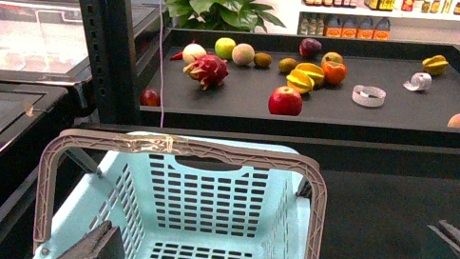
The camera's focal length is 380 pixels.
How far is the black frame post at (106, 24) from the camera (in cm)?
77.7
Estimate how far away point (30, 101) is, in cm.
80.7
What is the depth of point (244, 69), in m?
1.423
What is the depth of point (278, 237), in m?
0.548
